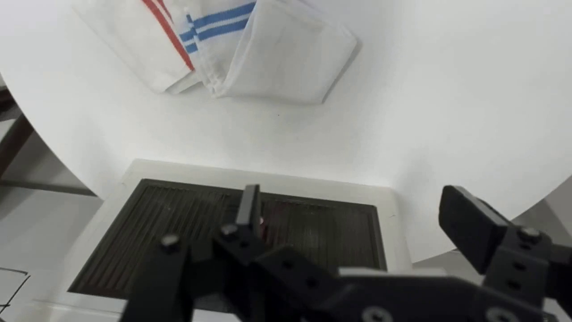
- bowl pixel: Not in the image.
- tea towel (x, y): 290,58
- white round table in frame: Yes.
